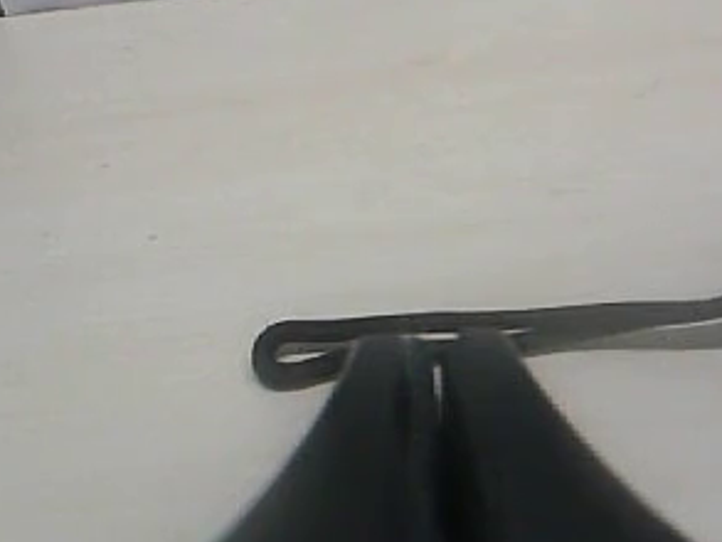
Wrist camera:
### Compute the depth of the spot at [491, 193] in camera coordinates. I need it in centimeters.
about 47.7 centimeters

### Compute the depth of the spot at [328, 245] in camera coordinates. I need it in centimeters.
about 46.5 centimeters

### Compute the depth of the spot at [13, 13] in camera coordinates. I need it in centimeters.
about 68.0 centimeters

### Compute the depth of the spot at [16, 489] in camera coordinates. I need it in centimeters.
about 39.0 centimeters

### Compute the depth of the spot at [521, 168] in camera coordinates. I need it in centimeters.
about 48.8 centimeters

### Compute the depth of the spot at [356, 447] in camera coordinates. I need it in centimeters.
about 9.2 centimeters

